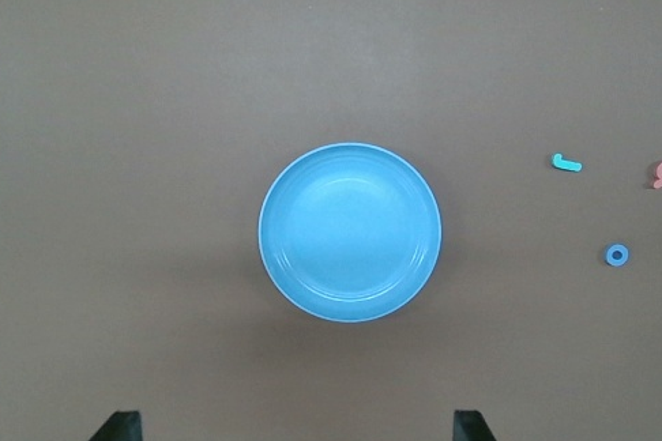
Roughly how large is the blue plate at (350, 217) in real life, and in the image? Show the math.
Actual span: about 19.6 cm
Edge pixels: (259, 232), (440, 232)
Span in the image = 440 - 259 = 181 px
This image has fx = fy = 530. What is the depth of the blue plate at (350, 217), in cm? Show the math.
Distance from the camera = focal length * actual span / span in the image = 530 * 19.6 / 181 = 57.4 cm
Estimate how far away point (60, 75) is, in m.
0.571
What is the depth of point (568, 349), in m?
0.611
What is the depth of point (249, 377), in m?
0.622
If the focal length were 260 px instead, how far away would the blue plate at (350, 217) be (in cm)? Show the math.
Distance from the camera = focal length * actual span / span in the image = 260 * 19.6 / 181 = 28.2 cm
